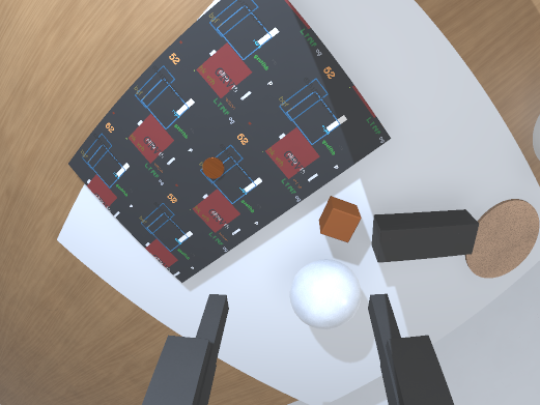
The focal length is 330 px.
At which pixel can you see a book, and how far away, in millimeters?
(234, 114), 251 millimeters

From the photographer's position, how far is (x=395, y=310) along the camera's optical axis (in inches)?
13.49

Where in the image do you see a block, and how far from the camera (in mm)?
(339,219), 267 mm

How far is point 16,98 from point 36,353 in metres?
0.478

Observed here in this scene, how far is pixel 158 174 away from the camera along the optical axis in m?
0.278

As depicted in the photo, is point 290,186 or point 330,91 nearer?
point 330,91

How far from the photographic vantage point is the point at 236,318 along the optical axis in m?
0.362

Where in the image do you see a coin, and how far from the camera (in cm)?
(212,168), 27.0 cm

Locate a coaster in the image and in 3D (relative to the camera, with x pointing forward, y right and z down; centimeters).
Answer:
[504,238], at (28.9, 25.2, 4.1)

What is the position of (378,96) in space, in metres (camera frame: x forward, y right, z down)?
(0.247, 0.088, -0.086)

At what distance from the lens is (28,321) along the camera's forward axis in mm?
426

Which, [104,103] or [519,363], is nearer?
[104,103]

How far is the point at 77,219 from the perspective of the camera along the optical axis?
322 mm

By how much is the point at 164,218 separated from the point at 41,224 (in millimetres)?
183

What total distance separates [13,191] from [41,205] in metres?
0.050

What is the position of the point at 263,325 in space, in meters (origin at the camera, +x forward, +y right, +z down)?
(0.364, -0.009, 0.144)

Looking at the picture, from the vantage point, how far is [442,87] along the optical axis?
0.777 feet

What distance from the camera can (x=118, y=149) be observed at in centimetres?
27.1

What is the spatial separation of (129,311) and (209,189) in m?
0.220

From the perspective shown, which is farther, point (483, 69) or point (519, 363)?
point (519, 363)

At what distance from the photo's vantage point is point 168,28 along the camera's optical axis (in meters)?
0.235
